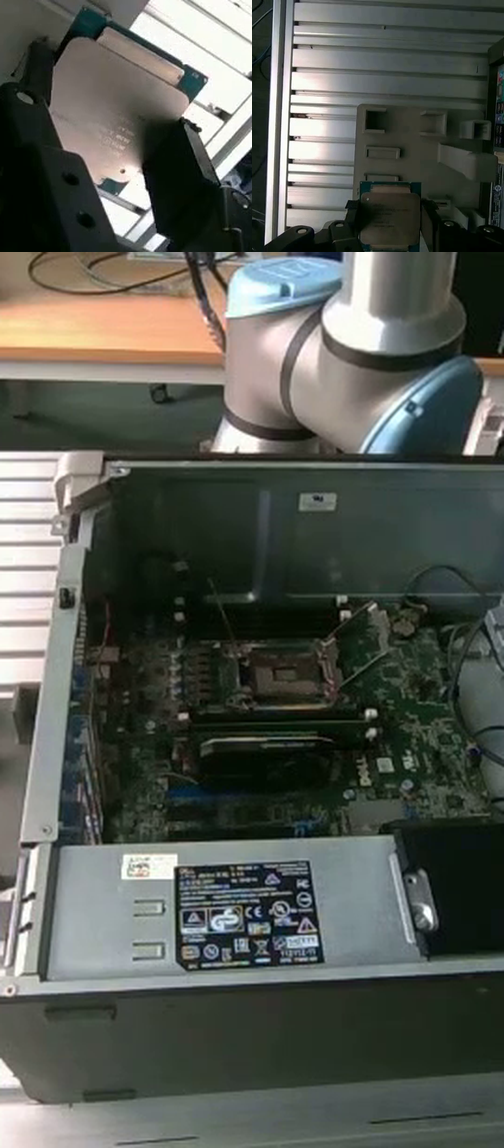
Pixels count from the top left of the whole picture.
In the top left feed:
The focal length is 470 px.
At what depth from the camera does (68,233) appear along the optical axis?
0.232 feet

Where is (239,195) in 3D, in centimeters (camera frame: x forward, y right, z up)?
(12.5, 2.9, -1.8)

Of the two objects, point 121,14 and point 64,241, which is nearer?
point 64,241

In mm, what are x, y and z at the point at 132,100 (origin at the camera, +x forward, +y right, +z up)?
(144, 2, 8)

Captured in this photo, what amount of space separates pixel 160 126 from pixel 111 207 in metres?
0.30

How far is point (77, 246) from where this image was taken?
0.07 meters

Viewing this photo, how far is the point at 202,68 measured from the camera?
1.235 ft

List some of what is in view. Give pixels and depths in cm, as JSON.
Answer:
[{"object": "cpu", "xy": [115, 99], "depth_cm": 14.3}]

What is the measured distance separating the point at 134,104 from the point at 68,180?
6.3 centimetres

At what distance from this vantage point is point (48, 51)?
5.46 inches

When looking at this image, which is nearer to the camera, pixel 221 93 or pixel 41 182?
pixel 41 182

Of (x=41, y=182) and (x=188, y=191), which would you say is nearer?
(x=41, y=182)

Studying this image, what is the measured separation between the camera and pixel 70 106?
14.2cm

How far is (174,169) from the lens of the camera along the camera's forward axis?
0.14 meters

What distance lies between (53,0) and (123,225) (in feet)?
0.74

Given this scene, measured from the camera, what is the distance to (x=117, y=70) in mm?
138

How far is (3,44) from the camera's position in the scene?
342 millimetres

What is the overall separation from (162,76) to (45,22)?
8.50 inches
